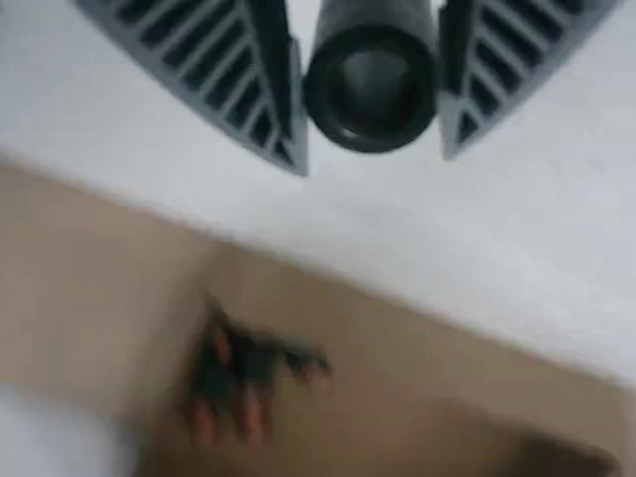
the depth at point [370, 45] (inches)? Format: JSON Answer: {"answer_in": 3.2}
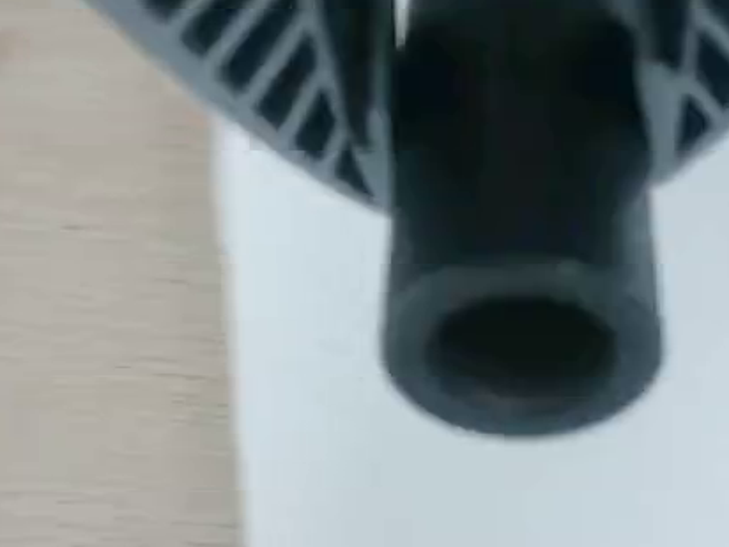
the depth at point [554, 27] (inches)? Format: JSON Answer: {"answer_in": 4.5}
